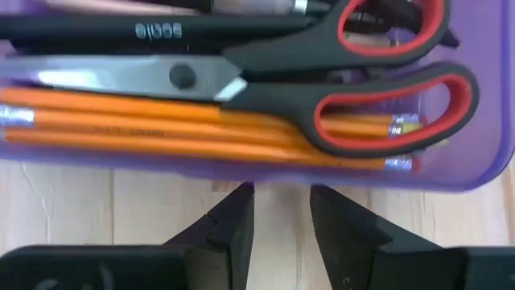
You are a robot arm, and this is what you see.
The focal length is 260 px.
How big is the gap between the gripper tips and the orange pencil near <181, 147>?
~45 millimeters
